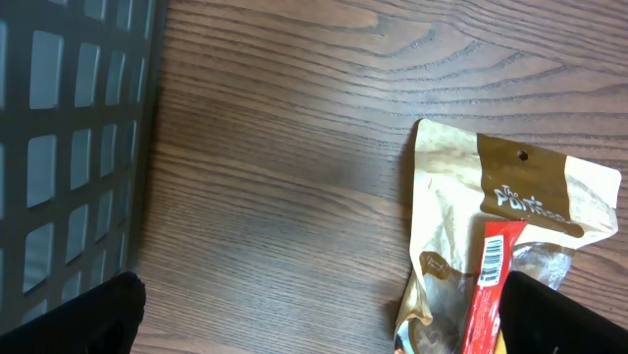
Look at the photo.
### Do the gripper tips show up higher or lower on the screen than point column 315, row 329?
higher

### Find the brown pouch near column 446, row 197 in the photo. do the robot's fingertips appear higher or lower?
lower

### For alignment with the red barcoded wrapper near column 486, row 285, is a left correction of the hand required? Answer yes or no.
no

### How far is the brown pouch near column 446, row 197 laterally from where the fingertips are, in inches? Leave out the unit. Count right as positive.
3.4

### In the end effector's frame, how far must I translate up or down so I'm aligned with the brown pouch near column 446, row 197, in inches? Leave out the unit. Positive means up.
-1.3

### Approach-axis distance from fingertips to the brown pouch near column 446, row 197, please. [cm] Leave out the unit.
11.3

